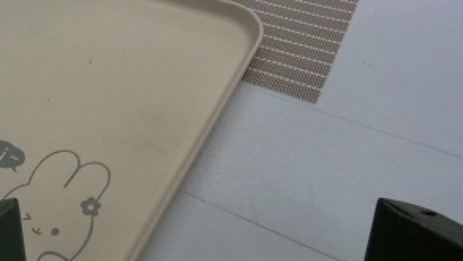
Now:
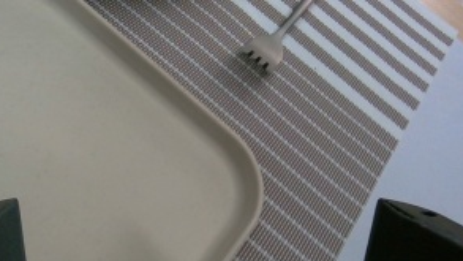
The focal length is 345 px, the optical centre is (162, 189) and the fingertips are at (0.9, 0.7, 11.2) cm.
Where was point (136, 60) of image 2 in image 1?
out of view
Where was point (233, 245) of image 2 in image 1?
[244, 63]
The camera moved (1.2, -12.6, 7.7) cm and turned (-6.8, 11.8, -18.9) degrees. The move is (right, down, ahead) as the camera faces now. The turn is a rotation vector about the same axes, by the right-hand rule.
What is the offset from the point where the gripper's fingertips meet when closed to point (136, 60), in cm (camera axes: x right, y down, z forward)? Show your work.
Match in image 1: out of view, so can't triangulate
Depth by eye ≈ 17.9 cm
Right of the camera = (x − centre x) × depth / focal length = (136 − 162) × 17.9 / 345 = -1.3 cm
Down from the camera = (y − centre y) × depth / focal length = (60 − 189) × 17.9 / 345 = -6.7 cm
Offset = (right, down, depth) − fingertips = (-1.3, -6.7, 17.9) − (0.9, 0.7, 11.2) = (-2.2, -7.4, 6.7) cm
Is that point where the fingertips would close? no
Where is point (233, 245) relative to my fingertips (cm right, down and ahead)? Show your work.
Match in image 1: (244, 63)
Lens distortion: small
Corrected for the turn = (244, 63) rotated by (6.8, -11.8, 18.9) degrees = (218, 44)
Disparity in y = 44 − 245 = -201 px
Pixels from centre = 44 − 189 = -145 px
Depth = (focal length × move down − pixels from centre × move ahead) / disparity = (345 × (-12.6) − (-145) × 7.7) / (-201) = (-4347 − (-1116.5)) / (-201) = -3230.5 / (-201) = 16.1 cm
Right of the camera = (x − centre x) × depth / focal length = (233 − 162) × 16.1 / 345 = 3.3 cm
Down from the camera = (y − centre y) × depth / focal length = (245 − 189) × 16.1 / 345 = 2.6 cm
Offset = (right, down, depth) − fingertips = (3.3, 2.6, 16.1) − (0.9, 0.7, 11.2) = (2.4, 1.9, 4.9) cm
Is that point where the fingertips would close? no
